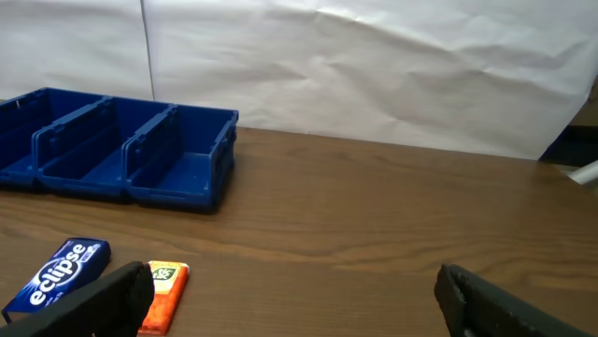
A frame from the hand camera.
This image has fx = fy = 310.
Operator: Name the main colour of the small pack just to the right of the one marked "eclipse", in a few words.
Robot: Orange
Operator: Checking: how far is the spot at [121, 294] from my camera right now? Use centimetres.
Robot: 8.4 cm
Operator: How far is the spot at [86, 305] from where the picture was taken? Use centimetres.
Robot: 7.1 cm
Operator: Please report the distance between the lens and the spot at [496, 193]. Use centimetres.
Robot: 50.2 cm
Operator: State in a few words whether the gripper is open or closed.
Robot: Open
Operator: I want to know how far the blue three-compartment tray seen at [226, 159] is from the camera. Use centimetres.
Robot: 41.3 cm
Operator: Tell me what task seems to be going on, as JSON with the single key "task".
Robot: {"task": "putting small packs into the bins"}
